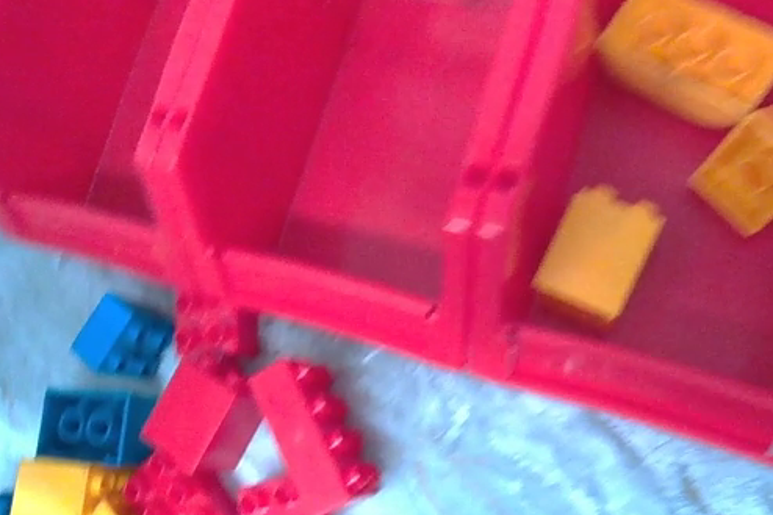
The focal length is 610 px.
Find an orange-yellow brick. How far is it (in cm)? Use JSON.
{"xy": [704, 61], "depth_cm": 22.7}
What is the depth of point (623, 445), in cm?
23.8
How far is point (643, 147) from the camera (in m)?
0.248
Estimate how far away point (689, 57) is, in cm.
22.9
